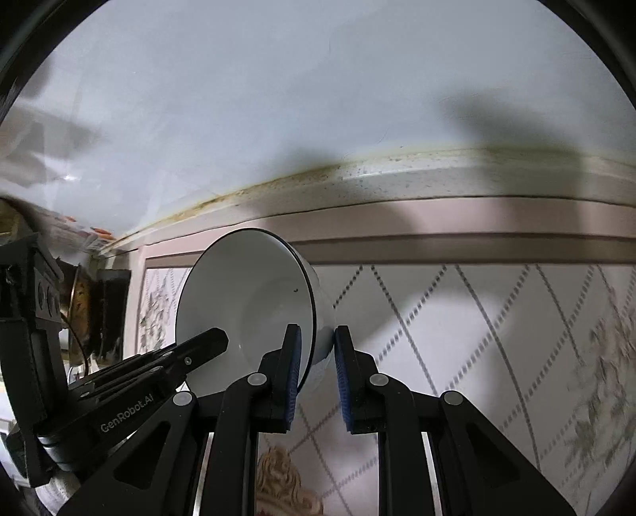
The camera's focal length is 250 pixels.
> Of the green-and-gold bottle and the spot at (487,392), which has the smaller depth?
Not in frame.
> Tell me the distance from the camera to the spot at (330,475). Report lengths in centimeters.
16.0
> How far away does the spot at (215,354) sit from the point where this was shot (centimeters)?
16.1
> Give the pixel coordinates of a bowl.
(245,313)
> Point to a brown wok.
Not in frame.
